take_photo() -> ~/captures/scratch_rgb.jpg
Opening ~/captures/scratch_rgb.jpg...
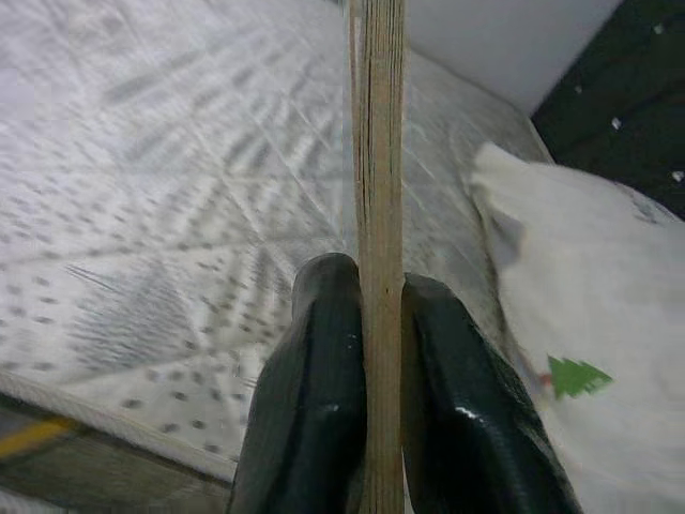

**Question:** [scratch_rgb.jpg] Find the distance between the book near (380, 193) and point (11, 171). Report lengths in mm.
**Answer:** 393

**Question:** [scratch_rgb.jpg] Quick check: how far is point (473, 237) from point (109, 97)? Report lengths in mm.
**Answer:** 503

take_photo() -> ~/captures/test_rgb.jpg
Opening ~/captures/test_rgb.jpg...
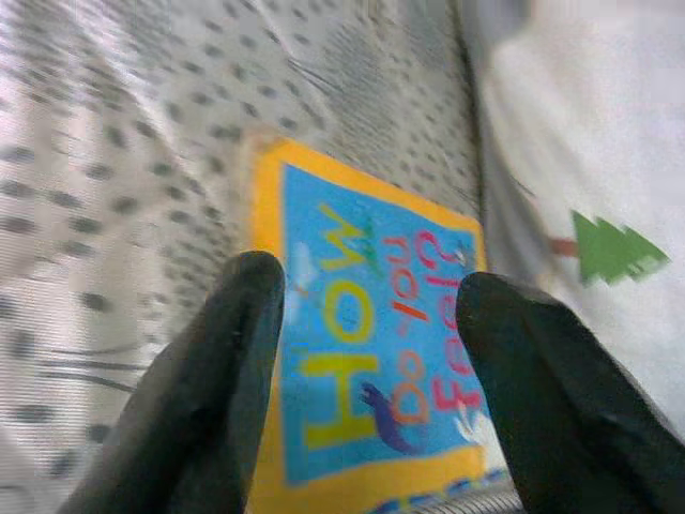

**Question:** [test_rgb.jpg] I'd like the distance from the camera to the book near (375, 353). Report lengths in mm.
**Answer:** 186

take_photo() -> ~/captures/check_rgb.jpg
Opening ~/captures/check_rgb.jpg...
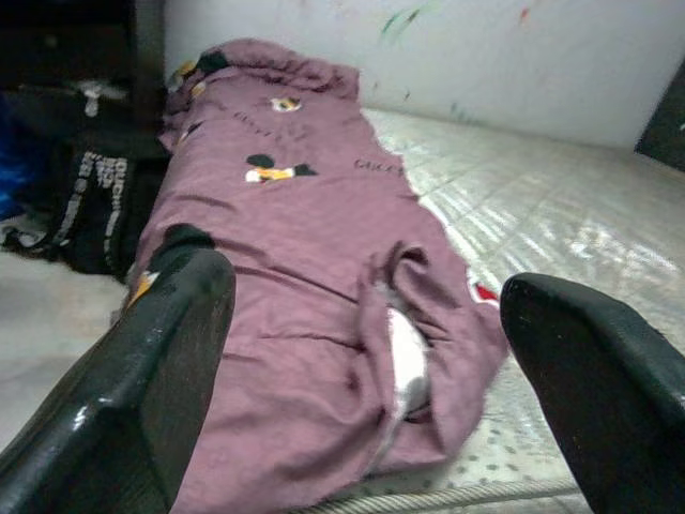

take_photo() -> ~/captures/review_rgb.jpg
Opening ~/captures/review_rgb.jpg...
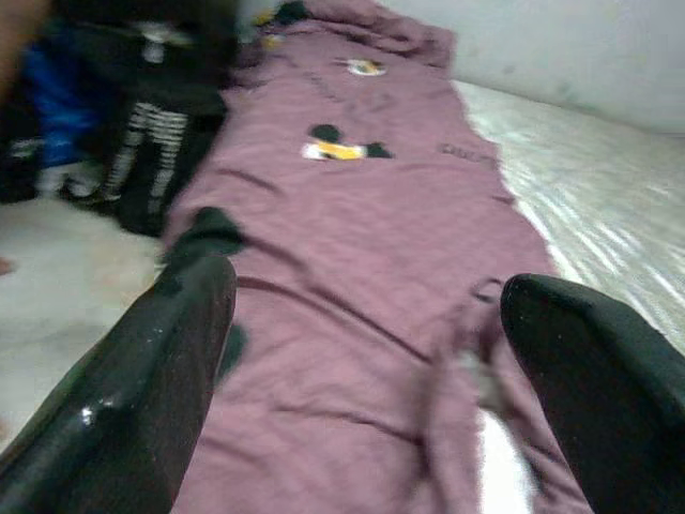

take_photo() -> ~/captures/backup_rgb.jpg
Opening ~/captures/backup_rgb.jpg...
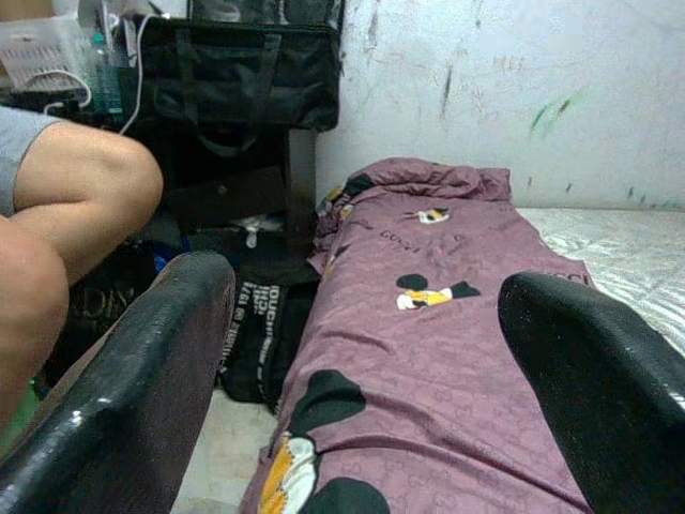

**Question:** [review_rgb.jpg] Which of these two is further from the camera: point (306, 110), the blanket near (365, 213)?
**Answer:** point (306, 110)

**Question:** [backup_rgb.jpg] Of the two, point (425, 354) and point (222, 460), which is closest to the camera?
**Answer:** point (425, 354)

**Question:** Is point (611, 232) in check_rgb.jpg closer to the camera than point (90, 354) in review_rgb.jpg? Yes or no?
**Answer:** no

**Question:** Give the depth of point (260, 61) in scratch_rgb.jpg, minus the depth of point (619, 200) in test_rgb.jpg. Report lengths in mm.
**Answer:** 486

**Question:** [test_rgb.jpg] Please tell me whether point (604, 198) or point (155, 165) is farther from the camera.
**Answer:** point (604, 198)

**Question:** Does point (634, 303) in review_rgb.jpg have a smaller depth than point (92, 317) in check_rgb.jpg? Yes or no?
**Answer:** yes

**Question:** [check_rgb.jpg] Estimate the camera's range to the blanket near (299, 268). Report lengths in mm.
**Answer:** 508

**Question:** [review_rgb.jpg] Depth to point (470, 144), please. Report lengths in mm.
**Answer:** 767

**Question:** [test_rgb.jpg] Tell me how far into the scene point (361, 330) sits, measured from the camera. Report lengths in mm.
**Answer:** 185

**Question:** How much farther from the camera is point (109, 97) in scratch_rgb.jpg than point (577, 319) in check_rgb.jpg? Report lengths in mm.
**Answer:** 400

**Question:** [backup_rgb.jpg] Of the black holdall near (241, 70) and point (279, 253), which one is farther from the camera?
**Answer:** point (279, 253)

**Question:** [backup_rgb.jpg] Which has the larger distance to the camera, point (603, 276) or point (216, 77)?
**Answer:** point (216, 77)

